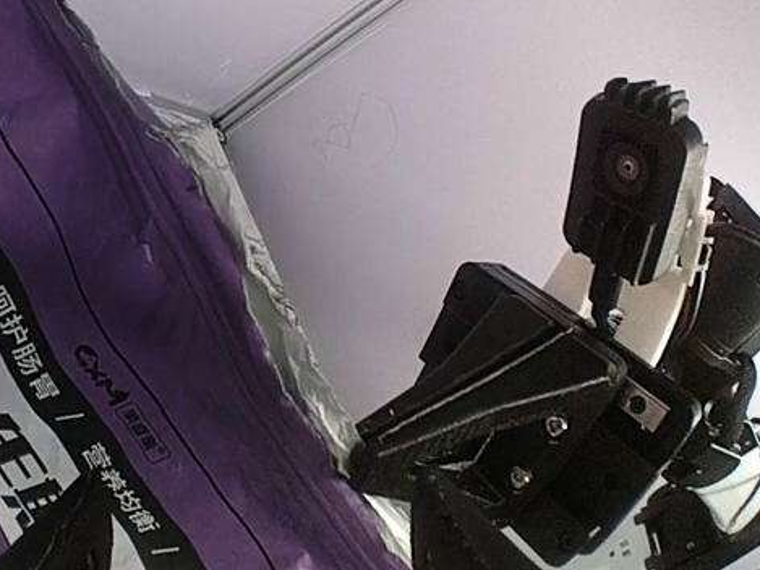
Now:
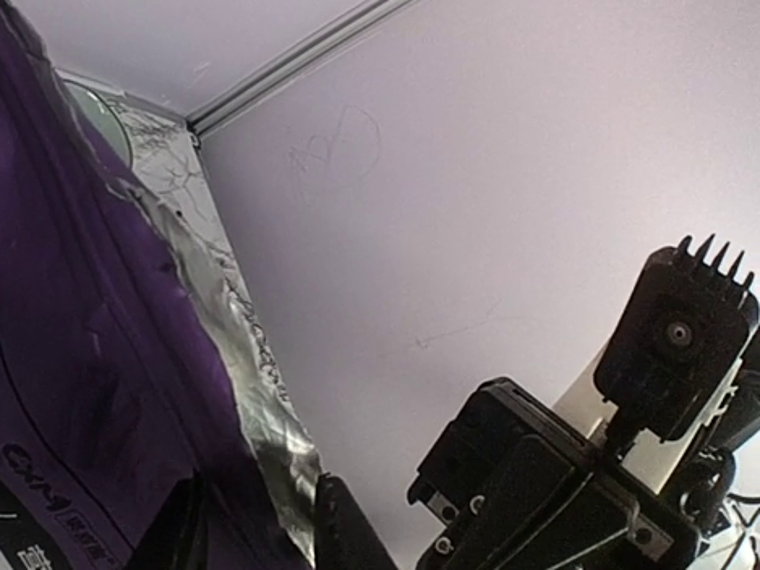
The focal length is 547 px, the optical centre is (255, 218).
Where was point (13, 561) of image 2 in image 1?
[78, 461]
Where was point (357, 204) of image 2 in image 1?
[380, 187]
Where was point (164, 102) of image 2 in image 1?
[189, 101]
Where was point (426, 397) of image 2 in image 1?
hidden
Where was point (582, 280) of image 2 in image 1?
hidden
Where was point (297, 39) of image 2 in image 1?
[313, 32]
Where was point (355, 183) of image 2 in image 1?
[377, 167]
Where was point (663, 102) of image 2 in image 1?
[668, 70]
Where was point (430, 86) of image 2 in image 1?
[442, 69]
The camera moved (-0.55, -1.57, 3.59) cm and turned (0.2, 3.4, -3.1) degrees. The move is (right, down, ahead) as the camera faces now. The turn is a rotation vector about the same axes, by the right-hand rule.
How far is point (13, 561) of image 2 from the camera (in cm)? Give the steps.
Same point in image 1: (78, 461)
Lens distortion: too large to triangulate
Depth by eye ~ 11.1 cm
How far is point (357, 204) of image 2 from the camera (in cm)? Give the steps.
Same point in image 1: (380, 187)
Lens distortion: small
Corrected for the turn = (380, 187) rotated by (-0.2, -3.4, 3.1) degrees = (348, 195)
Shift in x = 348 - 357 = -9 px, too small to triangulate
Depth by eye ~ 75.6 cm
